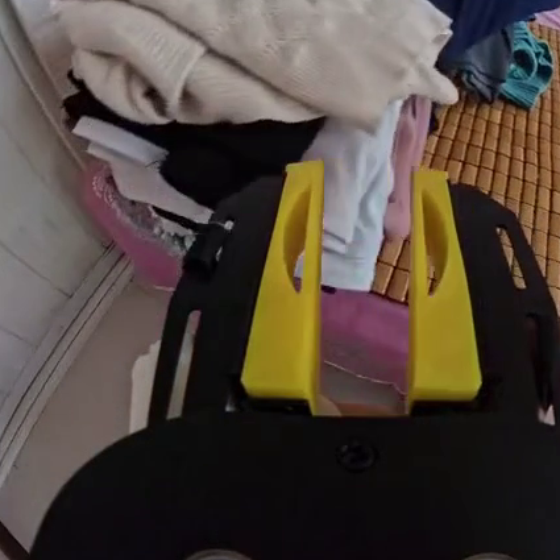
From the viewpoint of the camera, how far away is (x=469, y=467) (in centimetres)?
5.1

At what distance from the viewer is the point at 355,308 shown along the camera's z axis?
53.0cm

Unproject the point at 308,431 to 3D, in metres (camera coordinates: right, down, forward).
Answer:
(0.004, 0.025, 0.060)

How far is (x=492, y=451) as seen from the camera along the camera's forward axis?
5.1 cm

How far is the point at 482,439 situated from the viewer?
0.05 metres

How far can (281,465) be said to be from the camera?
2.26 inches

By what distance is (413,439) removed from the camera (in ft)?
0.18

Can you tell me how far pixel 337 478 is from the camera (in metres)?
0.06

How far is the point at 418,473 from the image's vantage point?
5.2 centimetres

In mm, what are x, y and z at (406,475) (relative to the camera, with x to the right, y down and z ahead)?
(17, 31, 53)

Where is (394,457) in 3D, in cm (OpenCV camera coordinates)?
(1.6, 2.9, 5.5)

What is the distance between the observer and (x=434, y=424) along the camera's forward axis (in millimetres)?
57
